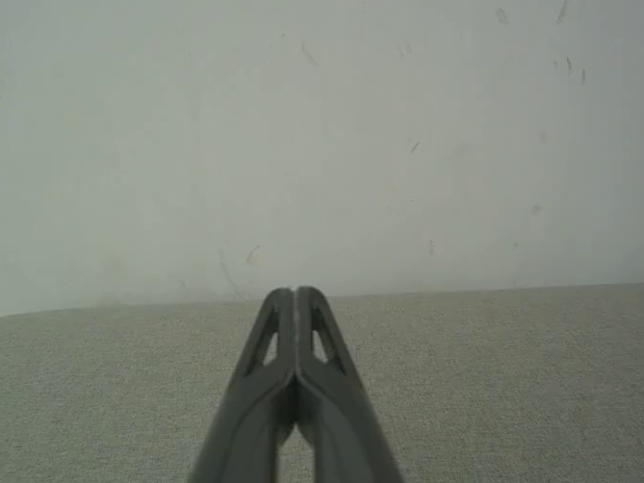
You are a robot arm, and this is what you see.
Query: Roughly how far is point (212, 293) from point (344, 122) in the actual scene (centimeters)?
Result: 28.6 cm
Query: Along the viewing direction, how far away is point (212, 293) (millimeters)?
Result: 632 mm
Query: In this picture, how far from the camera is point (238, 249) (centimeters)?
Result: 60.0 cm
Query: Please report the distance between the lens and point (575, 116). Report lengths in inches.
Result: 20.9 in
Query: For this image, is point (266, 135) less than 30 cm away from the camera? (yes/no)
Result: no
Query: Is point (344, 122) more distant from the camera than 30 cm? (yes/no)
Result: yes
